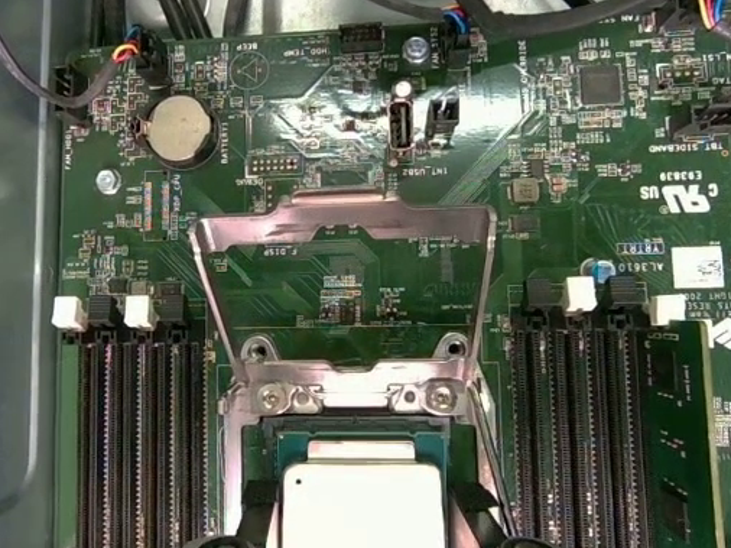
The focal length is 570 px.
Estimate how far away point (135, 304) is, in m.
0.153
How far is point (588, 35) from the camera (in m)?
0.164
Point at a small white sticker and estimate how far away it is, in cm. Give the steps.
Pixel: (698, 266)
Opposite edges: (673, 269), (723, 266)
Size in the image = sqrt((723 - 673)^2 + (269 - 266)^2) = 50 px
Physical size ≈ 1.3 cm
Depth = focal length * physical size / size in the image = 570 * 1.3 / 50 = 14.8 cm
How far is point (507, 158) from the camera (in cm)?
16.3
